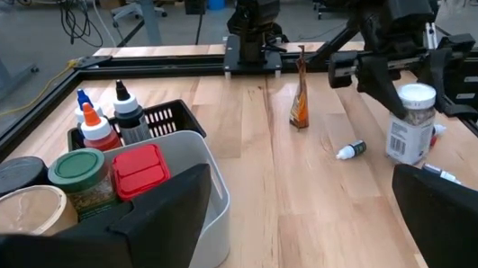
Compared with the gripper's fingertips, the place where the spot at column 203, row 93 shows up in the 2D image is higher.
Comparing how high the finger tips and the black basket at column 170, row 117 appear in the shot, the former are lower.
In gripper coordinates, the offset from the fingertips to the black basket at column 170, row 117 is 18 cm to the left, 8 cm down and 33 cm forward.
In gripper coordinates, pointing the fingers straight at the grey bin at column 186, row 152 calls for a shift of 12 cm to the left and 9 cm down.
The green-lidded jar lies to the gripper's left.
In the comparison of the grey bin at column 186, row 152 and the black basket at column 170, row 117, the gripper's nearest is the grey bin.
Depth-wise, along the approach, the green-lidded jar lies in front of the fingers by 12 cm.
